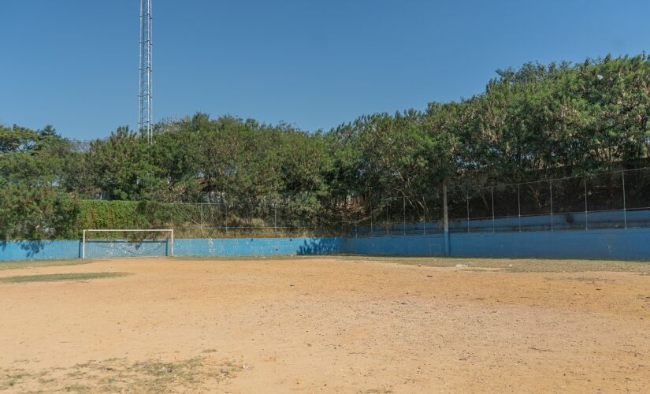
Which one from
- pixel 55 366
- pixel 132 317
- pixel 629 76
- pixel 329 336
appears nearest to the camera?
pixel 55 366

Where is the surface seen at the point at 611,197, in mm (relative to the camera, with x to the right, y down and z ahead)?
(19468, 27, 36375)

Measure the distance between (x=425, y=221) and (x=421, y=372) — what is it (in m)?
43.2

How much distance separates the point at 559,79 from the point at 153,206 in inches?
1425

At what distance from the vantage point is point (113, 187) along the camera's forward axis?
51.3 metres

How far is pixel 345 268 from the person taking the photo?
29.6 m

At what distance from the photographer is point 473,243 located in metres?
44.5

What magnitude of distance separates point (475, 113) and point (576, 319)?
110 ft

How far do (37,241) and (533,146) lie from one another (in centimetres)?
4004

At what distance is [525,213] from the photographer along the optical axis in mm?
41500

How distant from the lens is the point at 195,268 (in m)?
30.5

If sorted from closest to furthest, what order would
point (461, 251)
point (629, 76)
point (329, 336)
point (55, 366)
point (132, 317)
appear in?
point (55, 366), point (329, 336), point (132, 317), point (629, 76), point (461, 251)

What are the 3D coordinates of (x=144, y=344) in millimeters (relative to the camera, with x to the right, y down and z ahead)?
(-3054, 2501, 9070)

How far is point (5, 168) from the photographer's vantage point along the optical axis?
50.4 meters

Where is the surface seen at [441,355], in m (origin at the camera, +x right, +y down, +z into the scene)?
(1.74, 2.37, 8.02)

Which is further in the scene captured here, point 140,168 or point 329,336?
point 140,168

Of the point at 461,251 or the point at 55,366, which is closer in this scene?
the point at 55,366

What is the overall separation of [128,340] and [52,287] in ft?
38.5

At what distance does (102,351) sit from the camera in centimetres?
854

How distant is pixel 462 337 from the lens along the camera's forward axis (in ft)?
30.3

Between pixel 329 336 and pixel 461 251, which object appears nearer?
pixel 329 336

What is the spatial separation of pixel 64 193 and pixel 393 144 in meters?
28.9

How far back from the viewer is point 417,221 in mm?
50281
